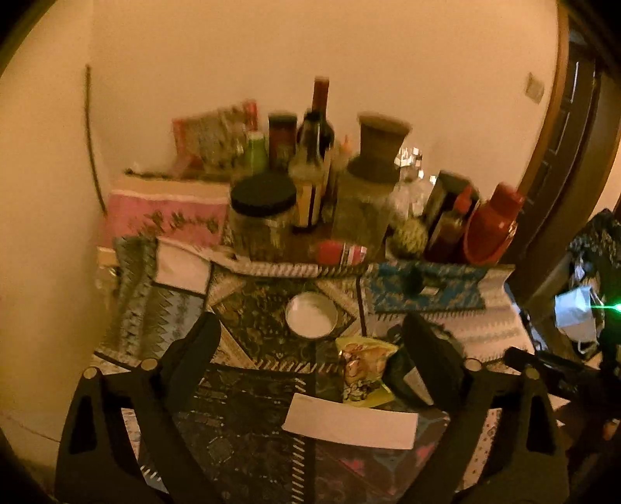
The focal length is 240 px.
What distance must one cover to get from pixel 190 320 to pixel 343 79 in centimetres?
57.9

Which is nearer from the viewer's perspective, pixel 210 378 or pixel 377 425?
pixel 377 425

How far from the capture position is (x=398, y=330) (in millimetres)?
333

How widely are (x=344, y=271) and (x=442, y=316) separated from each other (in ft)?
0.63

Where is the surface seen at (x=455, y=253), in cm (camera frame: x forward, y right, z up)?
(41.4, 28.8, -0.8)

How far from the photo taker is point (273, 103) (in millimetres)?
494

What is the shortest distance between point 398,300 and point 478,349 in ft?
0.57

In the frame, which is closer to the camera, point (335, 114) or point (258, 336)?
point (258, 336)

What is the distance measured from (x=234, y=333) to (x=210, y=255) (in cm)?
11.7

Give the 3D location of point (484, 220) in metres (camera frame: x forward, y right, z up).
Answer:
(0.354, 0.321, 0.054)

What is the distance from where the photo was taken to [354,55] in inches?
16.00

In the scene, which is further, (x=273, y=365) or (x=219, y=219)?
(x=219, y=219)

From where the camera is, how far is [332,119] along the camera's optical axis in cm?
52.6

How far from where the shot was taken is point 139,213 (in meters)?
0.34

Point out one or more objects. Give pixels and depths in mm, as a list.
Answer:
- crinkly snack wrapper (365, 368): 256 mm
- flat white box (349, 422): 217 mm
- patchwork cloth (248, 445): 198 mm
- small metal bowl (311, 320): 318 mm

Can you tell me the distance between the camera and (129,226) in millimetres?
324

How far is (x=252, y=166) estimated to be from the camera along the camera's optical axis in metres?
0.46

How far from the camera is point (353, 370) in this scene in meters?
0.26
